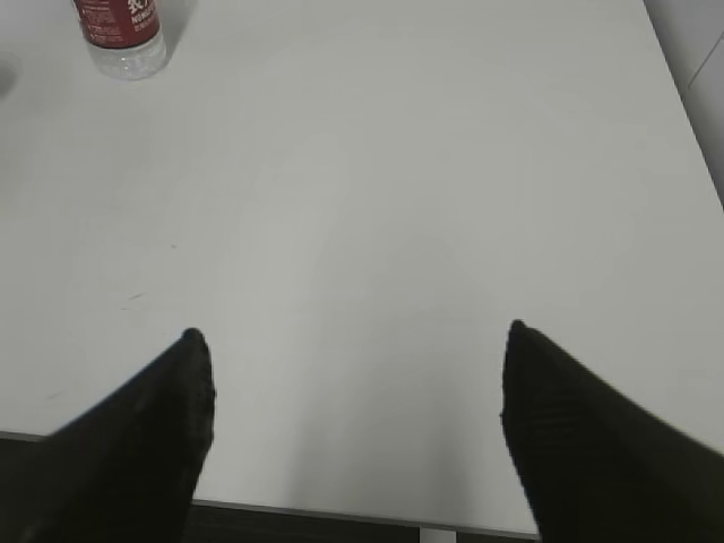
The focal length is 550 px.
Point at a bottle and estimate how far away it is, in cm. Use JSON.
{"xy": [121, 28], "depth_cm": 45.8}
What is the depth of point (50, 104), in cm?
46.2
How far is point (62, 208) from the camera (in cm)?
40.2
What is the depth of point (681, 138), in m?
0.496
